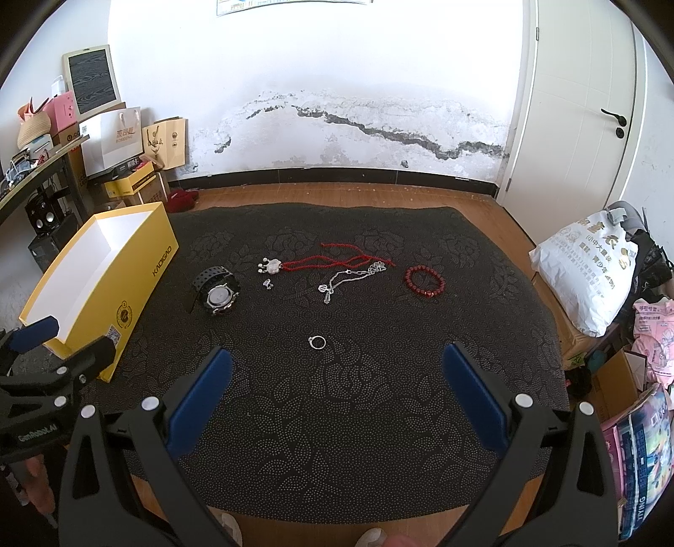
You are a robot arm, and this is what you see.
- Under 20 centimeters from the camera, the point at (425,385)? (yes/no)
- no
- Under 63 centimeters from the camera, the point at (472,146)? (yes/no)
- no
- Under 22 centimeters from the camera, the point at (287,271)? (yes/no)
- no
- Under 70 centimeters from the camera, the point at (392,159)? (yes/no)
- no
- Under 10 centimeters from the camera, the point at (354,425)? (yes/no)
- no
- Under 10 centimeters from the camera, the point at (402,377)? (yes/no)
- no
